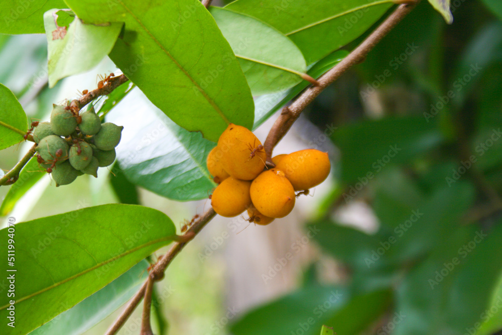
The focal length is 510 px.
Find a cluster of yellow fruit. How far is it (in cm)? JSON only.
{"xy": [259, 180], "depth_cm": 16.7}
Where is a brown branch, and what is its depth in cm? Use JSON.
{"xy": [100, 91], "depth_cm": 17.0}
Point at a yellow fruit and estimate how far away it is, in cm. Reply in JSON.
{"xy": [241, 152], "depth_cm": 16.2}
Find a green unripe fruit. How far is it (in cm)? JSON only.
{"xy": [52, 149], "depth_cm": 16.2}
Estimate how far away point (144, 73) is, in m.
0.166
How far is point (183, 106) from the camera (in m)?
0.175
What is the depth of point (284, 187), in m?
0.161
